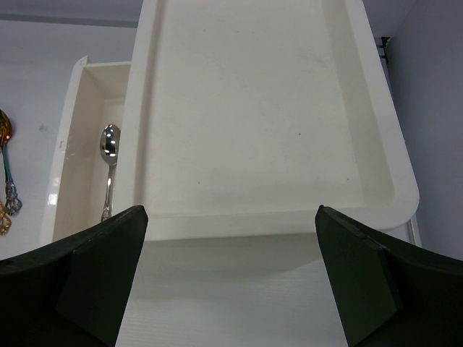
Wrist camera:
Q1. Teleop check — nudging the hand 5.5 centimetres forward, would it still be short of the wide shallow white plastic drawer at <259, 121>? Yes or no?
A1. yes

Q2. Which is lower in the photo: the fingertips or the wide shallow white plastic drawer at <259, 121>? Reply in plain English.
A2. The fingertips are lower in the photo.

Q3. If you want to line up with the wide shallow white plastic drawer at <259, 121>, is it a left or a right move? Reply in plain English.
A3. Aligning the TCP with the wide shallow white plastic drawer at <259, 121> requires a shift to the right.

